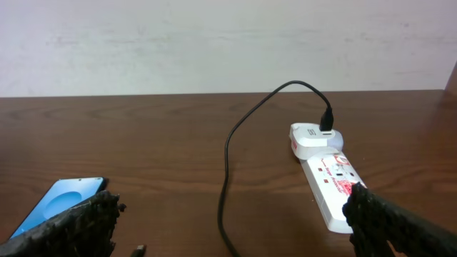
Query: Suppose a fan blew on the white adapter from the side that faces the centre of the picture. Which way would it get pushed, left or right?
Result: right
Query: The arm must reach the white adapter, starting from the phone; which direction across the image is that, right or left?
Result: right
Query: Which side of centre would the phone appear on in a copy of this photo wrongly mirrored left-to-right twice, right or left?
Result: left
